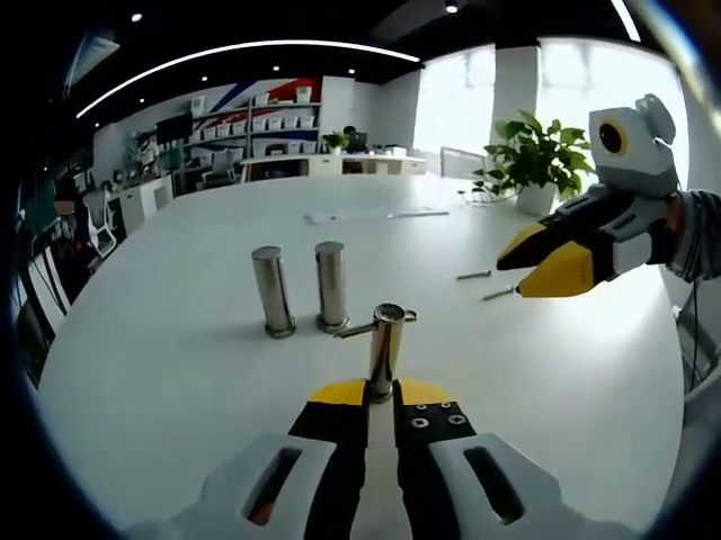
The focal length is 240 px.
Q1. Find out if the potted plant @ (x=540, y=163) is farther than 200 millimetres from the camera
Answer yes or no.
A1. Yes.

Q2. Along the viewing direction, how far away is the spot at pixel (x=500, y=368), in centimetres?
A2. The camera is 15.3 centimetres from the spot at pixel (x=500, y=368).

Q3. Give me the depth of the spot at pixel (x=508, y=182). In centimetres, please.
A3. It's about 61.2 centimetres away.

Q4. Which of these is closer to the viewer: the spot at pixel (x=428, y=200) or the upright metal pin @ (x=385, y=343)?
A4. The upright metal pin @ (x=385, y=343) sits closer.

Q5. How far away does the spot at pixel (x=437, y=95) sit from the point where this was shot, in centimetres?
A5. It's 305.1 centimetres away.

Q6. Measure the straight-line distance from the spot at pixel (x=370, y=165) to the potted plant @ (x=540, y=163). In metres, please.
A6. About 3.440 metres, straight-line.

